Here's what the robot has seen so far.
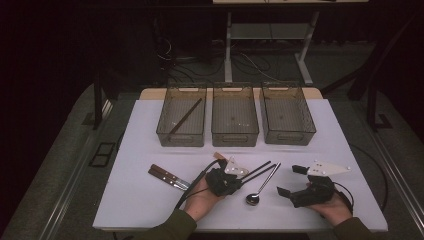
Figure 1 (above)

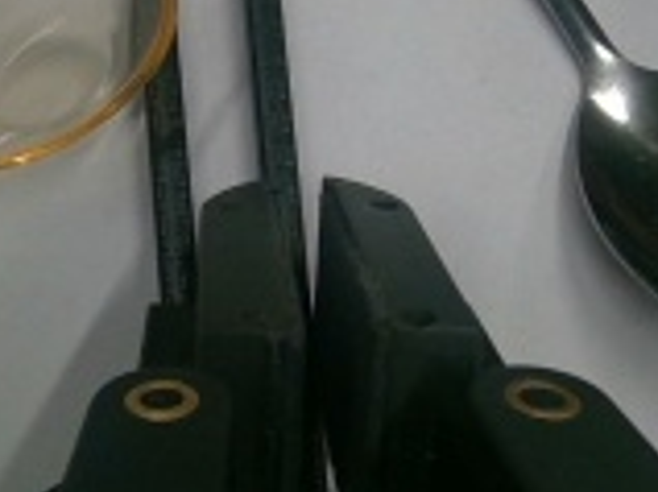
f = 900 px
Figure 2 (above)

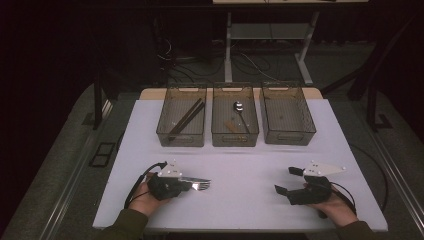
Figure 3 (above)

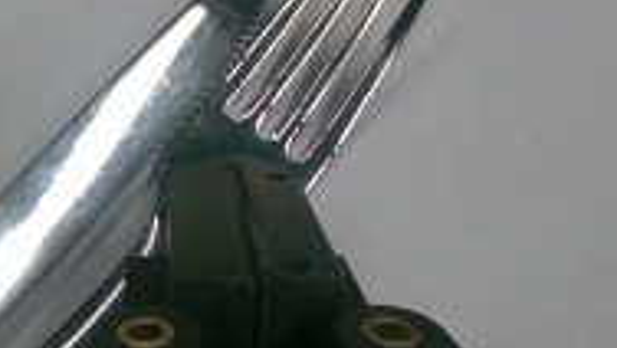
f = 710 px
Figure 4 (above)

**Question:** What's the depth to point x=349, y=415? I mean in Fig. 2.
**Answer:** 3.2 in

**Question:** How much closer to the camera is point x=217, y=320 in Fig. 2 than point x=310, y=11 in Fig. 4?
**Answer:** 2.4 in

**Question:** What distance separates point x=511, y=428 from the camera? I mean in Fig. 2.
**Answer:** 2.7 in

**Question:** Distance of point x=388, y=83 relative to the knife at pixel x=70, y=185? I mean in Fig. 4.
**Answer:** 2.4 in

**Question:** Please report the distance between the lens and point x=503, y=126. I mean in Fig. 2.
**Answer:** 5.0 in

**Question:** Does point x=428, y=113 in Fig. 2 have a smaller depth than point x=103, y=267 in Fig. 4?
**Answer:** no

